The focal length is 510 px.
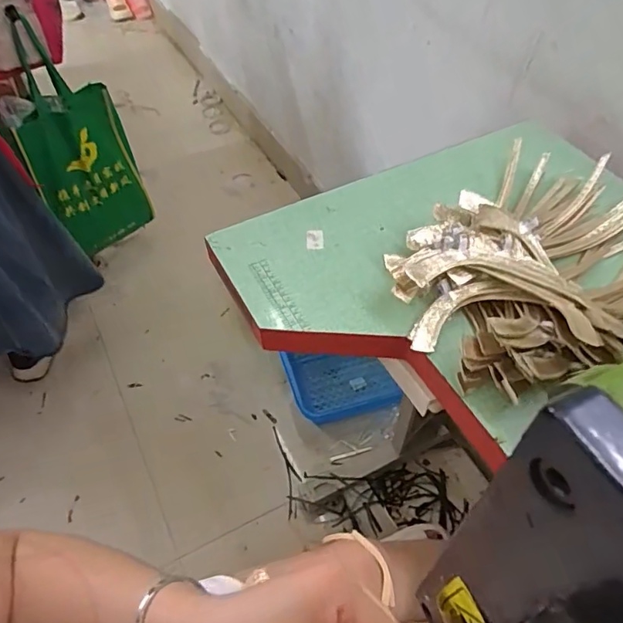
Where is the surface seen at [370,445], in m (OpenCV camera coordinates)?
(0.144, 0.329, 1.225)

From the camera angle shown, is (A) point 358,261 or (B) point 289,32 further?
(B) point 289,32

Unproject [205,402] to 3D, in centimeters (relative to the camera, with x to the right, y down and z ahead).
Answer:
(-27.6, 23.9, 131.6)

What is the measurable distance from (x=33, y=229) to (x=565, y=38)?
3.219ft

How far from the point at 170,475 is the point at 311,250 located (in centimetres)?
86.3

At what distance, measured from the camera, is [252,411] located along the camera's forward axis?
128.7 centimetres

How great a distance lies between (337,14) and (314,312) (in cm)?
109.0

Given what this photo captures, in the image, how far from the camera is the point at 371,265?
0.593 meters

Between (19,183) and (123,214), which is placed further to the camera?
(123,214)

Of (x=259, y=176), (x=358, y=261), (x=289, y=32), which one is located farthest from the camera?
(x=259, y=176)

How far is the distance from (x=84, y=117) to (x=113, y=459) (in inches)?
33.87

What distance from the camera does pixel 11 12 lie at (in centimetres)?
108.4

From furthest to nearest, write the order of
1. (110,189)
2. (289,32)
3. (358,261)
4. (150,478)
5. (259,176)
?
(259,176), (289,32), (110,189), (150,478), (358,261)

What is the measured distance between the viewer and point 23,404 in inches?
51.88

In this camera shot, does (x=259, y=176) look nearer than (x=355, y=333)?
No

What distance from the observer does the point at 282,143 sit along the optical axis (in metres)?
1.910

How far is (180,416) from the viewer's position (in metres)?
1.304

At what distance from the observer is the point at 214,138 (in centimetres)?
216.3

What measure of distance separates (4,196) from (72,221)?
1.666 ft

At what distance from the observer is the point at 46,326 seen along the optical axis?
1.128m

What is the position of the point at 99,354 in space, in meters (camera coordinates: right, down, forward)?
(-0.588, 0.122, 1.405)

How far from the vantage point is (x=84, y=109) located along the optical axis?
50.72 inches

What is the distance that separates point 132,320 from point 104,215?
31.7 cm
